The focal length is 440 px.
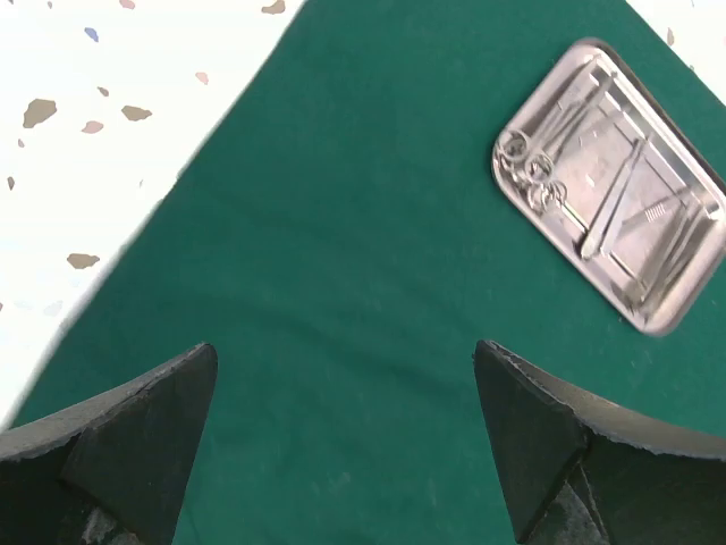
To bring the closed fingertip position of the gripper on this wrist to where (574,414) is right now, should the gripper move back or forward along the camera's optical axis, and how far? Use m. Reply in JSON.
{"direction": "back", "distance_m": 0.063}

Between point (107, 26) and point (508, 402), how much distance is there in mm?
345

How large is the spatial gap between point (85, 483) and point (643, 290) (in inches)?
17.54

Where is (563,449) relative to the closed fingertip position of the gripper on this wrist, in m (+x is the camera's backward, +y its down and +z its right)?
(0.063, 0.009, 0.046)

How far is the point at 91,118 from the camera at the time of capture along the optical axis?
295 millimetres

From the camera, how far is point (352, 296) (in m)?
0.339

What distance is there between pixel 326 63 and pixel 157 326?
22.8cm

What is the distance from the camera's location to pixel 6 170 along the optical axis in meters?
0.284

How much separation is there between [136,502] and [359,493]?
11.02 inches

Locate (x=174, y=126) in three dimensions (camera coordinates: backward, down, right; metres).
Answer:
(-0.308, -0.105, -0.138)

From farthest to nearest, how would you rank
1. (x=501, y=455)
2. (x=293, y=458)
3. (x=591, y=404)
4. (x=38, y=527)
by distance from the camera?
1. (x=293, y=458)
2. (x=501, y=455)
3. (x=591, y=404)
4. (x=38, y=527)

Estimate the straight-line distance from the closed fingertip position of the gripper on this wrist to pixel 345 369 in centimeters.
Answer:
19.7

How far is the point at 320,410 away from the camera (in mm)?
335

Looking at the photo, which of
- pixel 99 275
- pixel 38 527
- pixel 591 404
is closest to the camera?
pixel 38 527

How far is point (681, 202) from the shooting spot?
0.409 meters

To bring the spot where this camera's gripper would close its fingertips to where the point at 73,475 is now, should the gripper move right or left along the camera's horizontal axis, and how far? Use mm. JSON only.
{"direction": "left", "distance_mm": 42}

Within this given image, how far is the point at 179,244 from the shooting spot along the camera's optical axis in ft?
1.014

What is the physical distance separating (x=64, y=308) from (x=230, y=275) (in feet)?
0.363

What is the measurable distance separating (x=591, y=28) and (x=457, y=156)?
17.5 cm

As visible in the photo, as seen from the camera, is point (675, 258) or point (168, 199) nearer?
point (168, 199)

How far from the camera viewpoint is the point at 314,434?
335 millimetres

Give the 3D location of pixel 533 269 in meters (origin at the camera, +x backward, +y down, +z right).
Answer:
(-0.378, -0.006, 0.140)

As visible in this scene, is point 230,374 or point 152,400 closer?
point 152,400

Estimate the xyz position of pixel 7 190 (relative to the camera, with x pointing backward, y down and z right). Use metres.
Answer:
(-0.285, -0.056, -0.237)

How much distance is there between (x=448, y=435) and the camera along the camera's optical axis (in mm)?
361

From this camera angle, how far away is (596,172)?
1.278 feet

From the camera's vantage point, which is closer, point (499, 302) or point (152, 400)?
point (152, 400)
